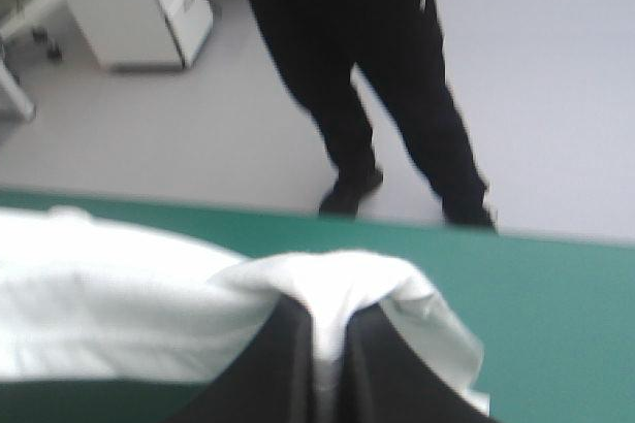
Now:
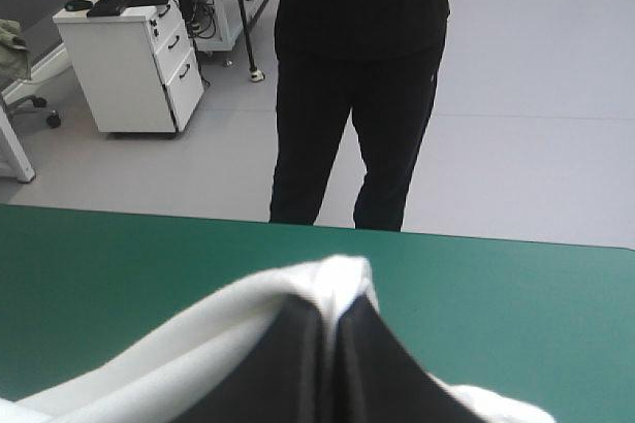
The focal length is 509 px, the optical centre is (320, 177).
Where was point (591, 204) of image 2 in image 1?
out of view
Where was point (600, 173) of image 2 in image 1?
out of view
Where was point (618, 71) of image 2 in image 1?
out of view
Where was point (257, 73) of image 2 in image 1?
out of view
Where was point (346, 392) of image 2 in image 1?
on the gripper
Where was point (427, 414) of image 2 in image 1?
on the gripper
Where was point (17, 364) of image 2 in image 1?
out of view
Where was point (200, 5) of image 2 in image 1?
out of view
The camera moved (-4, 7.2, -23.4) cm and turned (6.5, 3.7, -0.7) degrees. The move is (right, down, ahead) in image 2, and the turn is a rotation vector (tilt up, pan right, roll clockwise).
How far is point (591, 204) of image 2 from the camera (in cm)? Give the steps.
Same point in image 1: out of view, so can't triangulate
Depth by eye ≈ 179.7 cm
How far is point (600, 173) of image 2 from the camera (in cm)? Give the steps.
Same point in image 1: out of view, so can't triangulate
Depth by eye ≈ 192.2 cm
